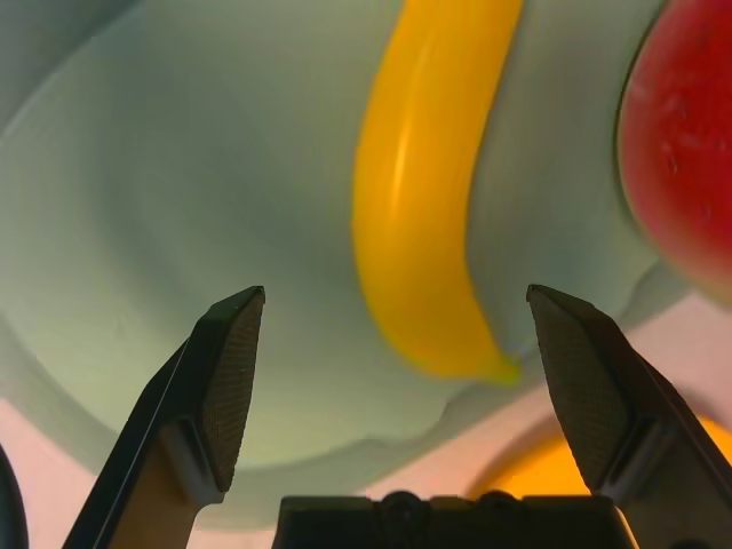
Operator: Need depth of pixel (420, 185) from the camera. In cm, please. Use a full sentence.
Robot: Pixel (420, 185) has a depth from the camera of 15.2 cm.
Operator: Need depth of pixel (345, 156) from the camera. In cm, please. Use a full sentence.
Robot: Pixel (345, 156) has a depth from the camera of 15.7 cm.
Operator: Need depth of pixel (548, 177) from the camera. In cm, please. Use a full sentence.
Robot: Pixel (548, 177) has a depth from the camera of 17.5 cm.
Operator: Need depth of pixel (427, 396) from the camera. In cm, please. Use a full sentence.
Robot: Pixel (427, 396) has a depth from the camera of 19.7 cm.
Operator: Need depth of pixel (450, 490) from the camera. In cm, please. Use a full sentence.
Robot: Pixel (450, 490) has a depth from the camera of 22.0 cm.
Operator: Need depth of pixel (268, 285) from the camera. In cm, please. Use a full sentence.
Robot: Pixel (268, 285) has a depth from the camera of 16.7 cm.
